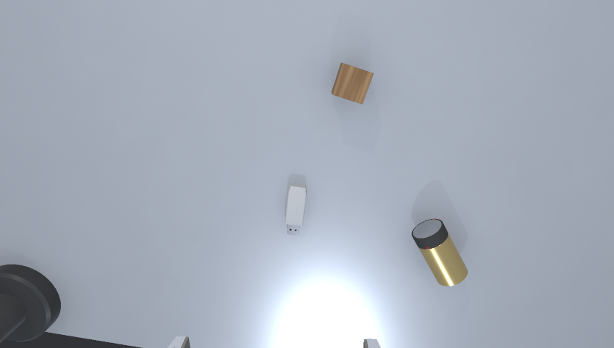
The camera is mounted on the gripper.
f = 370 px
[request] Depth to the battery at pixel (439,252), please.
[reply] It's roughly 14.1 in from the lens.
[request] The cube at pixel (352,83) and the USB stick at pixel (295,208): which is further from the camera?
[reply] The USB stick, it's more distant.
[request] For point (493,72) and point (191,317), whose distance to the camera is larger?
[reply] Point (191,317) is further away.
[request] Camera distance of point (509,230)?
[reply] Looks like 15.2 in.
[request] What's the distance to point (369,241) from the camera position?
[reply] 15.5 in, roughly.
